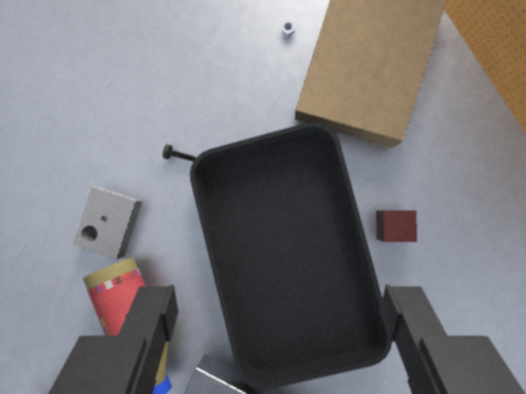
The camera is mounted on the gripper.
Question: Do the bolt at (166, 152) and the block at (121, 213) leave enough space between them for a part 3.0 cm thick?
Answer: Yes.

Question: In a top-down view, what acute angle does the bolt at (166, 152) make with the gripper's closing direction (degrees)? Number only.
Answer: 16

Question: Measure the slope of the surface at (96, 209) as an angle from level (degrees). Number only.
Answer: 0

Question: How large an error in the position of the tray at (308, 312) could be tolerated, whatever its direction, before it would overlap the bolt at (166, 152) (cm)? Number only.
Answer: 0.9

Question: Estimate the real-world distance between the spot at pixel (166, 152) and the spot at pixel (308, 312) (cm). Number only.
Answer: 26.5

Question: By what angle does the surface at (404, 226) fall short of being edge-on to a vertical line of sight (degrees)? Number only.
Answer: 90

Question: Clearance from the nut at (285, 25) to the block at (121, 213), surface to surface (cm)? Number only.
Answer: 28.1

